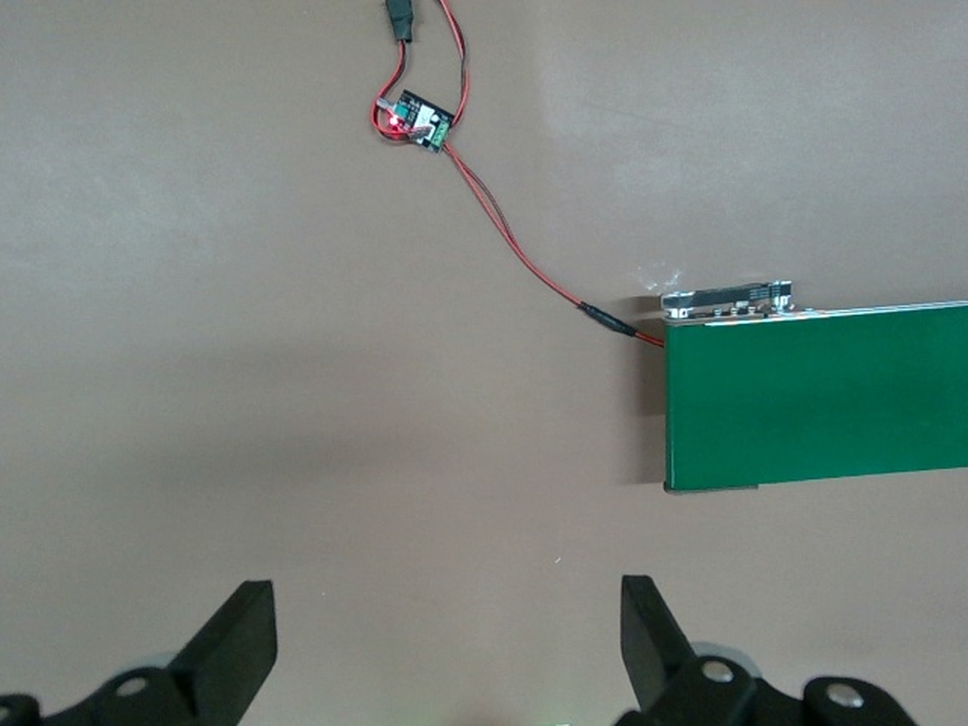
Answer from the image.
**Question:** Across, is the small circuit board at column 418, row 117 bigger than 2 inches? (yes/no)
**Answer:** no

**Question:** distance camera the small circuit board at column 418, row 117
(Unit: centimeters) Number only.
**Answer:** 50.3

